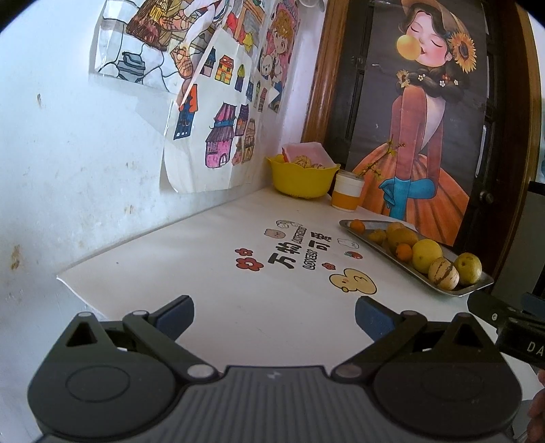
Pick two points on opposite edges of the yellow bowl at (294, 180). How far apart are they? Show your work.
Real span: about 16.6 cm
Edge pixels: (272, 172), (331, 183)
Apparent span = sqrt((331 - 272)^2 + (183 - 172)^2) = 60 px
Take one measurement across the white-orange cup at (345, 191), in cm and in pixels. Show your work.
Real span: about 7.6 cm
Edge pixels: (334, 188), (360, 195)
Apparent span = sqrt((360 - 334)^2 + (195 - 188)^2) = 27 px
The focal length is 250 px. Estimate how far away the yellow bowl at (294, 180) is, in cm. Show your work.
Depth = focal length * real span / apparent span = 250 * 16.6 / 60 = 69.2 cm
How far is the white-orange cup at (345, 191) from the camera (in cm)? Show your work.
Depth = focal length * real span / apparent span = 250 * 7.6 / 27 = 70.4 cm
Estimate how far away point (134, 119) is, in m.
0.21
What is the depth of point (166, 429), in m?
0.04
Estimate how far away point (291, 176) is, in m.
0.65
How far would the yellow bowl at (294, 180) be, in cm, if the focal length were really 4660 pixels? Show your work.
Depth = focal length * real span / apparent span = 4660 * 16.6 / 60 = 1289.3 cm
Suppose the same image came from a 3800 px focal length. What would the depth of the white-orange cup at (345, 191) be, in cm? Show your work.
Depth = focal length * real span / apparent span = 3800 * 7.6 / 27 = 1069.6 cm
